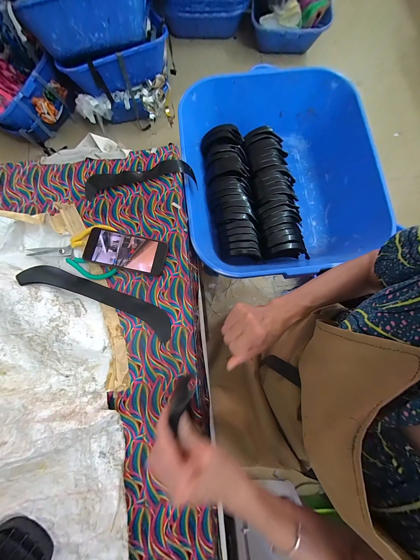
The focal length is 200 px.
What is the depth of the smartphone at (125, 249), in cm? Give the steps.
Edge pixels: (86, 243), (165, 261)
True size parallel to the image plane ~ 16.8 cm
Size in the image = sqrt((165 - 86)**2 + (261 - 243)**2) = 81 px
Depth = focal length * true size / size in the image = 200 * 16.8 / 81 = 41.5 cm
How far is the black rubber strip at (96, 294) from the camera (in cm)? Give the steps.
Edge pixels: (20, 271), (171, 332)
True size parallel to the image plane ~ 31.4 cm
Size in the image = sqrt((171 - 20)**2 + (332 - 271)**2) = 163 px
Depth = focal length * true size / size in the image = 200 * 31.4 / 163 = 38.5 cm
